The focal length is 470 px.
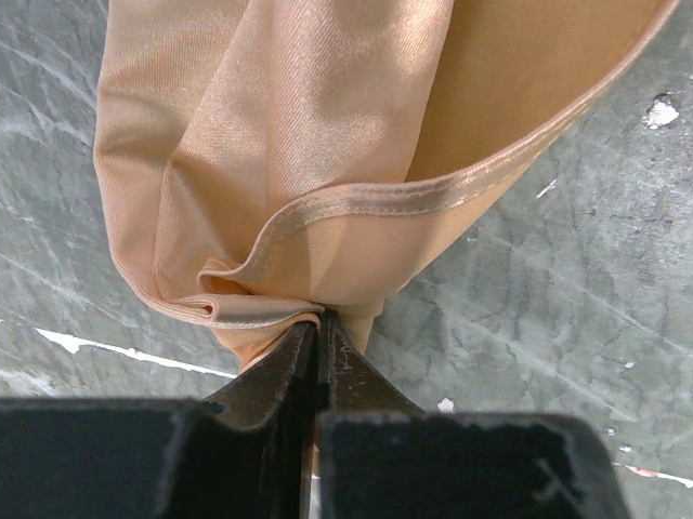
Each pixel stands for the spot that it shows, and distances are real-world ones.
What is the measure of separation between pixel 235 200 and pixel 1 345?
0.166 meters

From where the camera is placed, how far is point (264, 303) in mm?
122

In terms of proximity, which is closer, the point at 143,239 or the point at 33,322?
the point at 143,239

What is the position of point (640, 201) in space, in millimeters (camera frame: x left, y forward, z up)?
(-76, 122, 15)

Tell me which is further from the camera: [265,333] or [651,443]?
[651,443]

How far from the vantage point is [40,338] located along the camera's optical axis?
204mm

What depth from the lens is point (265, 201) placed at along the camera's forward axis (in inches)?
4.84

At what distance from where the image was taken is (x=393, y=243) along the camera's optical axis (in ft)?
0.361

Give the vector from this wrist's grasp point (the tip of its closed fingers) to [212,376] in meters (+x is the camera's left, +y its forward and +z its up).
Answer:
(0.047, 0.041, -0.030)

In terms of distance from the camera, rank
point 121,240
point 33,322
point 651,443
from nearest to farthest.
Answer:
point 121,240, point 651,443, point 33,322

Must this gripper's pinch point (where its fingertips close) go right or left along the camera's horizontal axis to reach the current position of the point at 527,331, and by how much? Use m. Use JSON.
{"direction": "right", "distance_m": 0.065}

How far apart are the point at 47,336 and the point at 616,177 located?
0.738 feet

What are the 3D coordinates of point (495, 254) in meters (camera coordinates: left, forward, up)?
(-0.044, 0.138, 0.001)

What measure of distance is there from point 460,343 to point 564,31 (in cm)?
9.4

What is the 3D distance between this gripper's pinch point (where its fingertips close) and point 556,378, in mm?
79

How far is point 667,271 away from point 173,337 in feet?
0.554

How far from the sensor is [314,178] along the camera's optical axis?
10.9 centimetres

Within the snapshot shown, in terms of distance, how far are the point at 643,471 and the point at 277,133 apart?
0.167m

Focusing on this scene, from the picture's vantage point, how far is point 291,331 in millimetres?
119

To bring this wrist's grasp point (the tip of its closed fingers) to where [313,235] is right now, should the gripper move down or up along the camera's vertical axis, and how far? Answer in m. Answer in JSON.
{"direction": "up", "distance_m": 0.024}

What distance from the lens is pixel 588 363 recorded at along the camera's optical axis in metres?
0.147

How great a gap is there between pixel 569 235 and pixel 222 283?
0.096m

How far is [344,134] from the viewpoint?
4.12 inches

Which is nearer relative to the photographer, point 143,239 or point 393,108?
point 393,108

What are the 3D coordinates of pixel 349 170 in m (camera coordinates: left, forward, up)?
(-0.001, 0.108, 0.020)

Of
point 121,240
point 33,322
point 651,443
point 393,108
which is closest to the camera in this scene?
point 393,108

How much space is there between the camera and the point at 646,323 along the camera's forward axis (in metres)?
0.137
